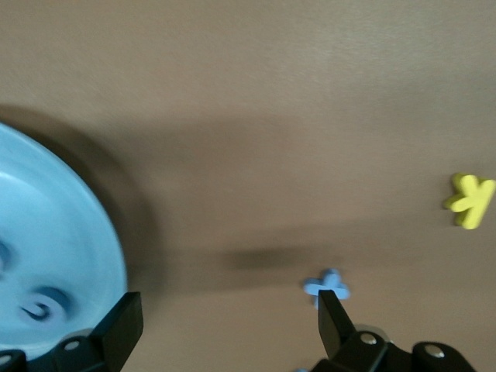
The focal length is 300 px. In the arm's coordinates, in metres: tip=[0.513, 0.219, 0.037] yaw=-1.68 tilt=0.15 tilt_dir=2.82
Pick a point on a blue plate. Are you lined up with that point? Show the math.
Blue plate: pixel (55, 232)
Spot straight below the gripper: (235, 257)
Offset right in the image ≈ -0.118 m
Offset up in the image ≈ 0.022 m
Image right, in the arm's axes = (cos(yaw), sin(yaw)) = (cos(-1.68), sin(-1.68)) = (-0.109, -0.994)
Image up, in the arm's axes = (-sin(yaw), cos(yaw)) = (0.994, -0.109)
Move = offset right * image right + offset up * image up = -0.118 * (-0.109, -0.994) + 0.022 * (0.994, -0.109) = (0.035, 0.115) m
New position = tip + move = (0.513, 0.219) + (0.035, 0.115) = (0.548, 0.334) m
Length of the move = sqrt(0.035^2 + 0.115^2) = 0.120 m
Lined up (within 0.02 m)? 0.120 >= 0.02, so no
